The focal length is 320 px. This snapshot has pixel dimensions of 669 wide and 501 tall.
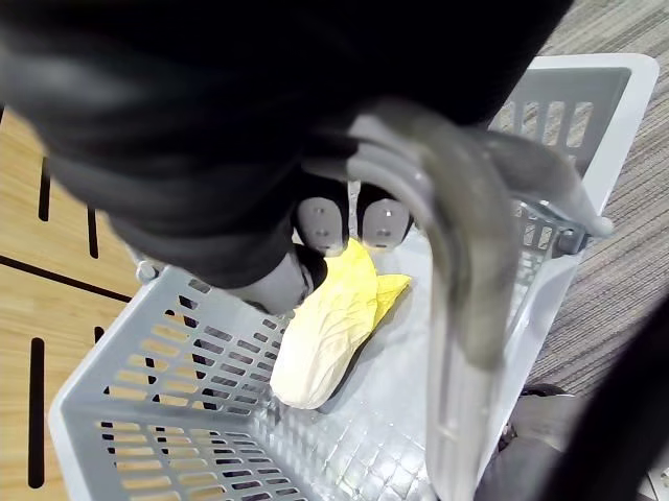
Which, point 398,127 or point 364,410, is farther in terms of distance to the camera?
point 364,410

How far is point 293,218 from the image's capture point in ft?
0.28

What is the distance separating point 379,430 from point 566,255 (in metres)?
0.24

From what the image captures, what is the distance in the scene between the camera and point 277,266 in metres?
0.09

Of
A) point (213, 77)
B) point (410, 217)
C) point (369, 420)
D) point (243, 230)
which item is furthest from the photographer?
point (369, 420)

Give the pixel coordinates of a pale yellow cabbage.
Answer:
[329,329]

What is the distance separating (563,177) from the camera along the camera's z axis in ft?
0.27

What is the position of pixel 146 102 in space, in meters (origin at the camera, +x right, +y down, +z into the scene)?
(-0.025, -0.022, 0.044)

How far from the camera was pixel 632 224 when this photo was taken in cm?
58.0

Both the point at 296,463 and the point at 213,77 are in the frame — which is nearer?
the point at 213,77

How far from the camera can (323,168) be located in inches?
2.79

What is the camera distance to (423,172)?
0.06m

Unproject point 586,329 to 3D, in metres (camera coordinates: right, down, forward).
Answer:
(0.460, 0.117, 0.555)

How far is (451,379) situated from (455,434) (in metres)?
0.02

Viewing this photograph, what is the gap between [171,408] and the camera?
298 millimetres

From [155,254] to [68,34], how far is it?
0.135 ft

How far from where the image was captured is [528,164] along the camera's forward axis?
69 millimetres

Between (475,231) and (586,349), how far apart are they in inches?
26.02
